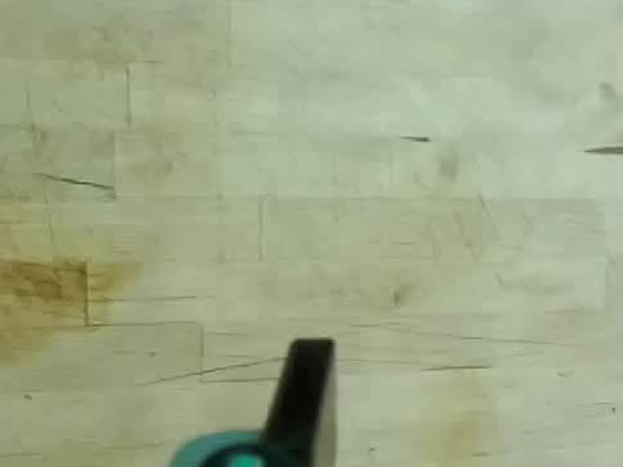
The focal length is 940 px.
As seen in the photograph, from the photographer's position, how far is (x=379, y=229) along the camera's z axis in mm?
363

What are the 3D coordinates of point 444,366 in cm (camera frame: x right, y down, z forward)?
(5.4, 5.4, 37.5)

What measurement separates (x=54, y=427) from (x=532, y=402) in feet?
0.62

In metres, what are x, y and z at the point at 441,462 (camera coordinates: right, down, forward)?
(0.054, 0.095, 0.380)

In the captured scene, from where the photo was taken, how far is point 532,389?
38.4 cm

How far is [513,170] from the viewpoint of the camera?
0.37 metres

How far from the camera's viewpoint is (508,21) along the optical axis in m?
0.36

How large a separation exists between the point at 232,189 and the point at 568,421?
0.567ft

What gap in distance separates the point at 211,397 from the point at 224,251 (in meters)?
0.06

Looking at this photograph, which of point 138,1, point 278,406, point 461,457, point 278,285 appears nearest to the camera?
point 278,406

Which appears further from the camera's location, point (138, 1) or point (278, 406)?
point (138, 1)

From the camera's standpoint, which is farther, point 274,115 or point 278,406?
point 274,115

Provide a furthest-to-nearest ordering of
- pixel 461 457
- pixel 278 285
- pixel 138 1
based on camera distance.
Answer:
pixel 461 457 → pixel 278 285 → pixel 138 1

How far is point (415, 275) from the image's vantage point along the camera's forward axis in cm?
36.8

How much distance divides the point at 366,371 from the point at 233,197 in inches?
3.40

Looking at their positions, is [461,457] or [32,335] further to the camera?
[461,457]

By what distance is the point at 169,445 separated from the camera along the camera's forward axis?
35.8 centimetres

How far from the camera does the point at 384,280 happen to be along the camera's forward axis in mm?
366

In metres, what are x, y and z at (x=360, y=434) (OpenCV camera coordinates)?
(0.020, 0.080, 0.372)

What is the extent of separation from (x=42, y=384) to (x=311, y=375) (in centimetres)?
22.8

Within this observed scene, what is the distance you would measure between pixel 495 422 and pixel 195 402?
0.406ft

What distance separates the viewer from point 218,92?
0.34m

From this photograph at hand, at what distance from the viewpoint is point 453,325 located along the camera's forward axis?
37.3 cm
